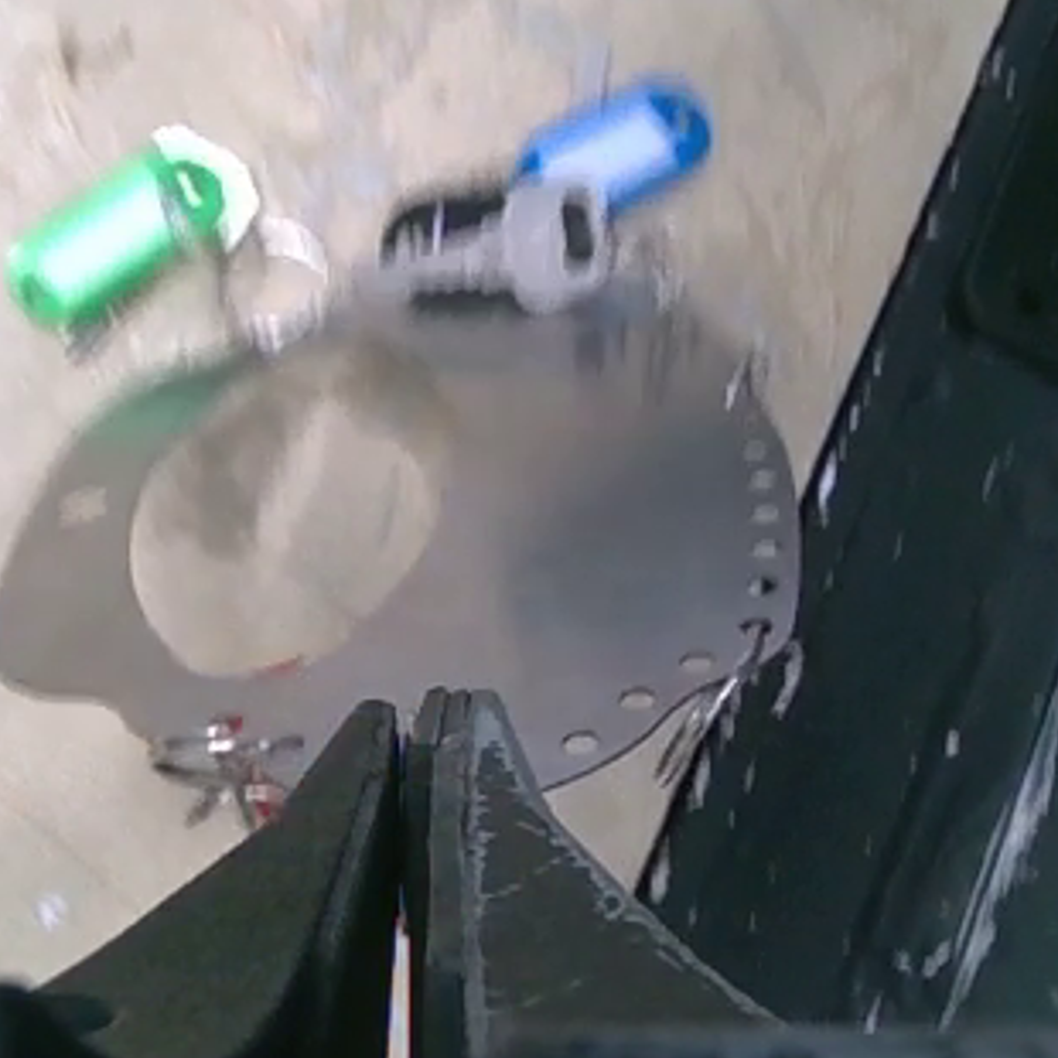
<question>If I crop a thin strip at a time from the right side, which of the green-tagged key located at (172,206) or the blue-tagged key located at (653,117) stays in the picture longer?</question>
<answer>The green-tagged key</answer>
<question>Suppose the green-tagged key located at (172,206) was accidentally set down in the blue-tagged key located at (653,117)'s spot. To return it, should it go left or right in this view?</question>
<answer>Left</answer>
